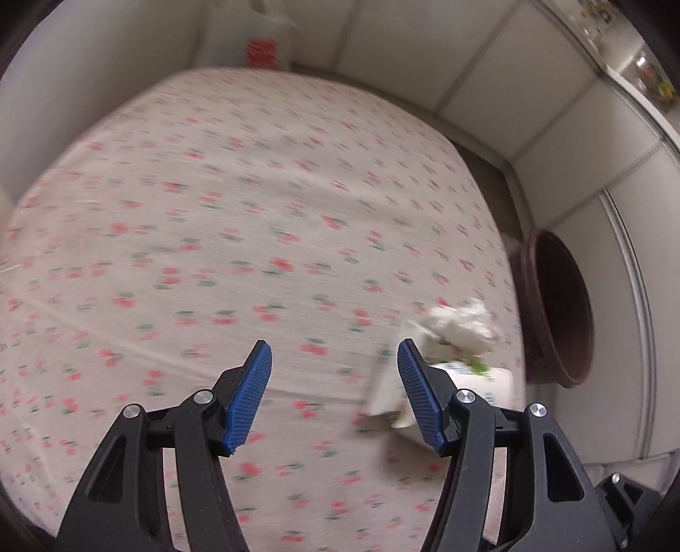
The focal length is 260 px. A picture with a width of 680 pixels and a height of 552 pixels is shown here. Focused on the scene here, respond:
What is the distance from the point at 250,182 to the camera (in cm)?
21.8

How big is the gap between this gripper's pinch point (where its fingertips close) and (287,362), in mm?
58

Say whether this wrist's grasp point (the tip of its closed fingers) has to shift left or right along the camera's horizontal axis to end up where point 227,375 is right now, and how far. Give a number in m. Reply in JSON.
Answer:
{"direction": "left", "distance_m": 0.039}

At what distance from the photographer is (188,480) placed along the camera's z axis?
0.129 ft

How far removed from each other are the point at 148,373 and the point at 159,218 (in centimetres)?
12.4

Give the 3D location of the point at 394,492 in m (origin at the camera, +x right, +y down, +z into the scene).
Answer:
(0.047, 0.170, 0.155)

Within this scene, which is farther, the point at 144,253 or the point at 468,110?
the point at 468,110

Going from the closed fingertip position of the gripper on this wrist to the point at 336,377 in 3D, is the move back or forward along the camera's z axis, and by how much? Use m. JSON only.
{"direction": "forward", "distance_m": 0.049}

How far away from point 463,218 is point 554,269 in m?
0.27

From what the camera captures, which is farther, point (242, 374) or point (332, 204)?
point (332, 204)

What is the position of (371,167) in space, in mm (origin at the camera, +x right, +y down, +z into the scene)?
(40, -126, 271)

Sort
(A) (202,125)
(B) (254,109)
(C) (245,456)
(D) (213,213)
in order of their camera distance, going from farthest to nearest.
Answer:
(B) (254,109), (A) (202,125), (D) (213,213), (C) (245,456)

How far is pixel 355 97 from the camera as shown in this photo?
1.081ft

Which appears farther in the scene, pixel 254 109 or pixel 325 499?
pixel 254 109

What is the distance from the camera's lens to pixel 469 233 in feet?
0.94

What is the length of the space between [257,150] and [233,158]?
0.03m

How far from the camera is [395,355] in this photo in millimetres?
194

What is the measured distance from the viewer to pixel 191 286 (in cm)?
17.1

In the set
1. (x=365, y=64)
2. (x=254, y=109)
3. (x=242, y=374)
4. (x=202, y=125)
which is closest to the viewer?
(x=242, y=374)

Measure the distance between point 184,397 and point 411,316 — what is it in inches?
7.42

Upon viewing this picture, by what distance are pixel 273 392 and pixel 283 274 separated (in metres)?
0.09

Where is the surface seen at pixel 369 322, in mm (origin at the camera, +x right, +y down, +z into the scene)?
(27, 33, 203)

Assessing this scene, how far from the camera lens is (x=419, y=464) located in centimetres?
17.0

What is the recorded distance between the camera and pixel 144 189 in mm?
182

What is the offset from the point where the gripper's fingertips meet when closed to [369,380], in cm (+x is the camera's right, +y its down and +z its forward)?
(2.6, 4.0, 5.5)

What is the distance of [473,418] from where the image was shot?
0.06 meters

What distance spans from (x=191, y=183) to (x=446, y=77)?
0.86 metres
